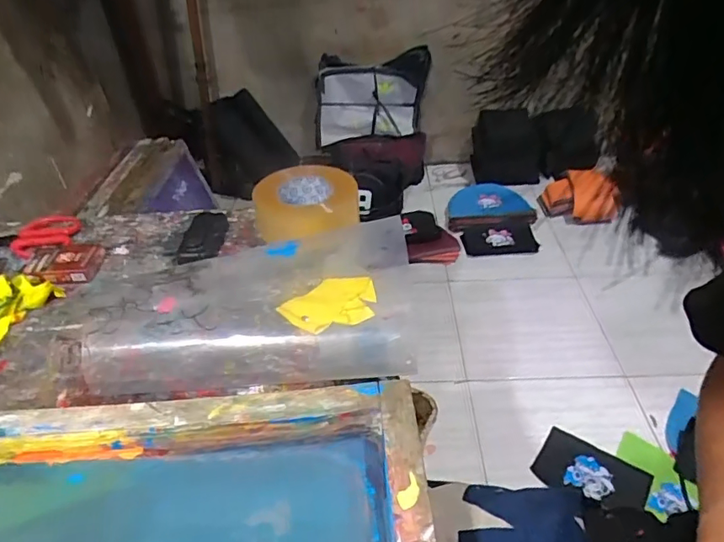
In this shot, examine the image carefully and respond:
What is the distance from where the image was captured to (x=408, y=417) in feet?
1.44

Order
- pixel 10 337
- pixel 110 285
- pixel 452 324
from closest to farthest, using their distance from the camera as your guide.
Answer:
pixel 10 337 < pixel 110 285 < pixel 452 324

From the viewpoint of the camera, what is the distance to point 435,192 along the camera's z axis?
1808 millimetres

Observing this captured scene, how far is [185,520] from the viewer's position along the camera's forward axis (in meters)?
0.41

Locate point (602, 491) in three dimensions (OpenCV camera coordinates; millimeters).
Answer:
(484, 445, 1027)

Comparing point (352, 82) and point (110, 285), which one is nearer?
point (110, 285)

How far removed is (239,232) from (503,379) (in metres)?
0.81

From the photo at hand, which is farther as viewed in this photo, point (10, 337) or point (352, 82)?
point (352, 82)

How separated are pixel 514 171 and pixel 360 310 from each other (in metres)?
1.43

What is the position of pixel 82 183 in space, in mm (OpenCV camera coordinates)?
(-564, -177, 1027)

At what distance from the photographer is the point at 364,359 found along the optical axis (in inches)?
47.78

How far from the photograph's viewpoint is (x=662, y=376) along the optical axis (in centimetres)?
121.1

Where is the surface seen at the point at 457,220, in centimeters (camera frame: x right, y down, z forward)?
(31.4, -16.4, 167.5)

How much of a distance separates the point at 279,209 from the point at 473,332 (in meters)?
0.86

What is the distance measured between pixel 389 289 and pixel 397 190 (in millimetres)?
499

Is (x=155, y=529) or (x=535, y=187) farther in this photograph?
(x=535, y=187)

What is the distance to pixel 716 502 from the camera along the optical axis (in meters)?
0.33

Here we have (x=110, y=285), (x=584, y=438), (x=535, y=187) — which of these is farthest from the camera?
(x=535, y=187)

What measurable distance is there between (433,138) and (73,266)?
1.43 metres

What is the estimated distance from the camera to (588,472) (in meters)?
1.06

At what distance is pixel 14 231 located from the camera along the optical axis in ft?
2.49

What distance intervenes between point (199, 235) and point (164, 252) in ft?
0.19

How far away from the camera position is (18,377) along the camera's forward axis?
21.40 inches
